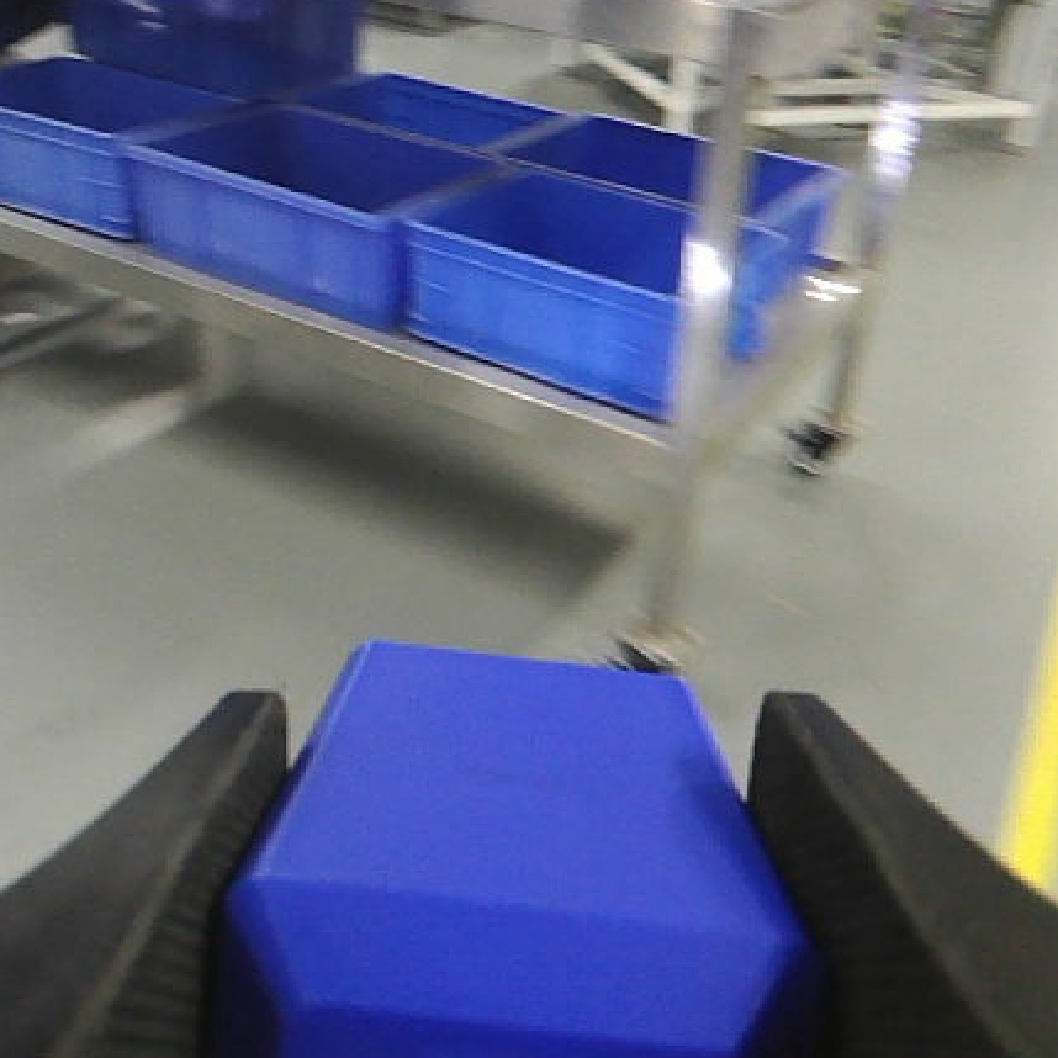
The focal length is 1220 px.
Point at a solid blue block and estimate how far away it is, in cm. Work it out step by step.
Location: (509, 898)
Edges: (240, 876), (773, 876)
Apparent span = 773 - 240 = 533 px
True span ≈ 4.4 cm
Distance from the camera = focal length · true span / apparent span = 1220 · 4.4 / 533 = 10.1 cm
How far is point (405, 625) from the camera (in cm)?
172.9
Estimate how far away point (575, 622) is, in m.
1.765
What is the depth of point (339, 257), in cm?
162.3
